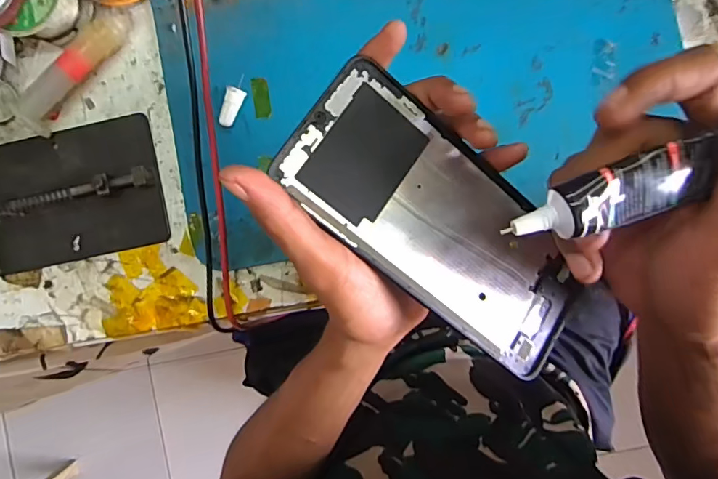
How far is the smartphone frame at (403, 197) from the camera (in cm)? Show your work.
Opposite edges: (309, 110), (559, 329)
Actual span ≈ 15.5 cm
Span in the image = √((559 - 309)² + (329 - 110)²) = 332 px
Focal length ≈ 480 px
Distance = focal length × actual span / span in the image = 480 × 15.5 / 332 = 22.4 cm
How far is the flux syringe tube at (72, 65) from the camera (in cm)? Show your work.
Opposite edges: (125, 9), (26, 126)
Actual span ≈ 9.1 cm
Span in the image = √((125 - 26)² + (126 - 9)²) = 153 px
Distance = focal length × actual span / span in the image = 480 × 9.1 / 153 = 28.5 cm
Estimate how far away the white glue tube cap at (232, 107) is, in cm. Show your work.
Opposite edges: (237, 87), (227, 127)
Actual span ≈ 2.4 cm
Span in the image = √((237 - 227)² + (127 - 87)²) = 41 px
Distance = focal length × actual span / span in the image = 480 × 2.4 / 41 = 28.1 cm
